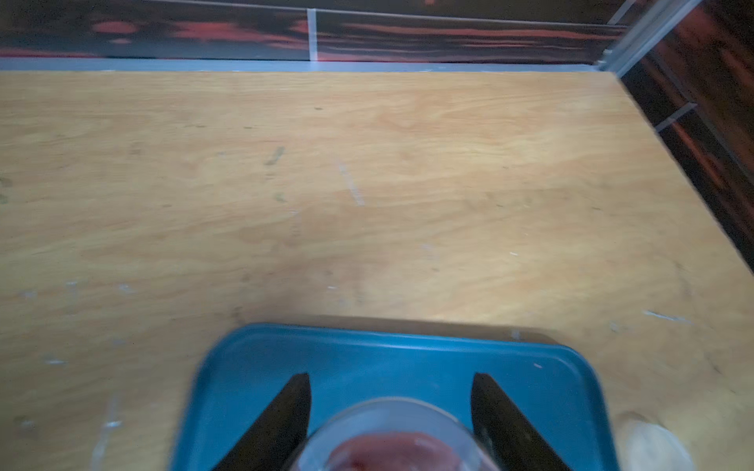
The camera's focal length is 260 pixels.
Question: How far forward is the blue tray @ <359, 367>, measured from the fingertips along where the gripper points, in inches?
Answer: 2.8 inches

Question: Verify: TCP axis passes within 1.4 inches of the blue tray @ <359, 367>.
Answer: no

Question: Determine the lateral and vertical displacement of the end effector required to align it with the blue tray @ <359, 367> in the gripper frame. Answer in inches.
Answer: left 0.8 inches, down 3.1 inches

